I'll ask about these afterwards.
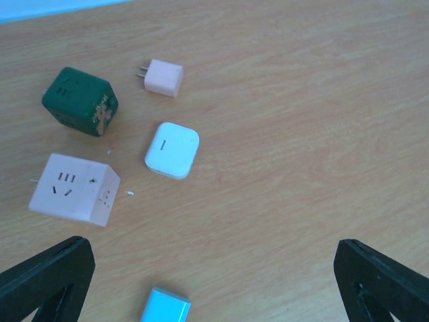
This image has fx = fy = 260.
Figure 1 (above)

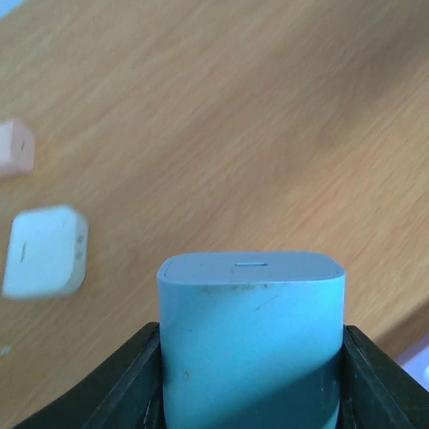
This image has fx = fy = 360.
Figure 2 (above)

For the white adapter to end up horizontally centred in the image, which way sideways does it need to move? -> right
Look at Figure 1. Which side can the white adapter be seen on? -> left
